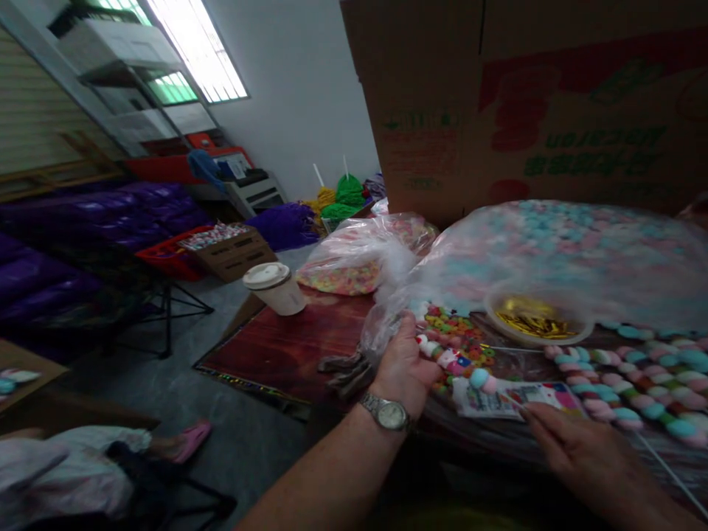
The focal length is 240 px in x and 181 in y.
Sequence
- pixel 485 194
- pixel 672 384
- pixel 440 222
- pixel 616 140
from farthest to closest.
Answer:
1. pixel 440 222
2. pixel 485 194
3. pixel 616 140
4. pixel 672 384

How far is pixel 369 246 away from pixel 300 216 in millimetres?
1733

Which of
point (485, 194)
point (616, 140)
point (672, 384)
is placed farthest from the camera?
point (485, 194)

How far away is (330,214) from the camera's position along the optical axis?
6.417 ft

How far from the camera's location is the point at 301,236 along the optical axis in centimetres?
212.0

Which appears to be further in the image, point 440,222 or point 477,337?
point 440,222

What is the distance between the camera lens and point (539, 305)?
38.3cm

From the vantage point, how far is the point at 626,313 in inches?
13.13

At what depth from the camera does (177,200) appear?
216.8 centimetres

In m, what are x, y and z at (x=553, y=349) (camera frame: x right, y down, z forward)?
(0.312, 0.175, 0.326)

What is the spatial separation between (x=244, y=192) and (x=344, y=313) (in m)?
2.281

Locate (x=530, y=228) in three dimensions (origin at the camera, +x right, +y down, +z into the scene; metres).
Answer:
(0.378, -0.105, 0.454)

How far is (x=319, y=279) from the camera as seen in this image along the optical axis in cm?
62.5

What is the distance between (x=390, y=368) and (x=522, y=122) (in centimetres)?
62.4

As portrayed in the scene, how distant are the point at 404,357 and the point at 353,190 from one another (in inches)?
77.58

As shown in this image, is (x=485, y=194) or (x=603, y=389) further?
(x=485, y=194)

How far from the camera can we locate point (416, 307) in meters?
0.429

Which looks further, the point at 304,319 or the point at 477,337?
the point at 304,319

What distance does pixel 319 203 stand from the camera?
2162mm

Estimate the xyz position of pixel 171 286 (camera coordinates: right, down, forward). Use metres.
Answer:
(-0.955, 0.151, 1.443)

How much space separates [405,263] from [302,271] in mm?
293

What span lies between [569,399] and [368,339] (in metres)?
0.281

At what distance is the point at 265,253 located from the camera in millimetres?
1891
